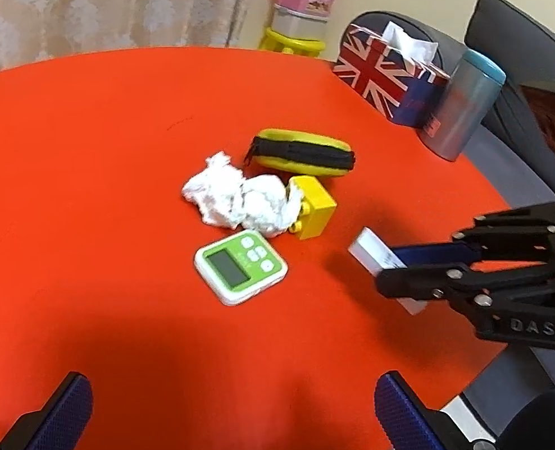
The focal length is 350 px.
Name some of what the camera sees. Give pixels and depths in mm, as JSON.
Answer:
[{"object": "Union Jack tissue box", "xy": [389, 73], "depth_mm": 446}, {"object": "green timer", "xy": [240, 266], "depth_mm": 201}, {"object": "red table", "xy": [33, 239], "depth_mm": 175}, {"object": "yellow zip case", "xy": [301, 151], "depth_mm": 231}, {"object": "grey-blue cup", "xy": [465, 104], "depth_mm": 391}, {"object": "white USB stick", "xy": [370, 251], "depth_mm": 192}]

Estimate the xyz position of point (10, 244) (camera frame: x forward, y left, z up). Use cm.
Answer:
(16.7, 16.3, -0.6)

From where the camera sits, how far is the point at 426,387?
0.188 meters

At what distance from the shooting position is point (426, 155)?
43.0 cm

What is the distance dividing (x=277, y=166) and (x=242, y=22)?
4.259 feet

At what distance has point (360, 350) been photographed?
0.193 meters

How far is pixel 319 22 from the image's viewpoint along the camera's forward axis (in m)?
1.403

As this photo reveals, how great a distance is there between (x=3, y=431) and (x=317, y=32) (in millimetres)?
1715

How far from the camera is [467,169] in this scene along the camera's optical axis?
460 millimetres

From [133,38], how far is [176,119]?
3.249 feet

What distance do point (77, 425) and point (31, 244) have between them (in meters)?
0.139

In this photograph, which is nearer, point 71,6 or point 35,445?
point 35,445

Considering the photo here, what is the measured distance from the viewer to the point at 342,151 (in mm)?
247

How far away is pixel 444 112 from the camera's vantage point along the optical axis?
416mm

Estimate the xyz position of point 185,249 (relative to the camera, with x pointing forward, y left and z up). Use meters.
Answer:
(0.205, 0.056, -0.014)

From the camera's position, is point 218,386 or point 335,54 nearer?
point 218,386

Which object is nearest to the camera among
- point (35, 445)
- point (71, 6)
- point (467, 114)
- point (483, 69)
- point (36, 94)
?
point (35, 445)

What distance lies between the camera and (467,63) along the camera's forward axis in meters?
0.366
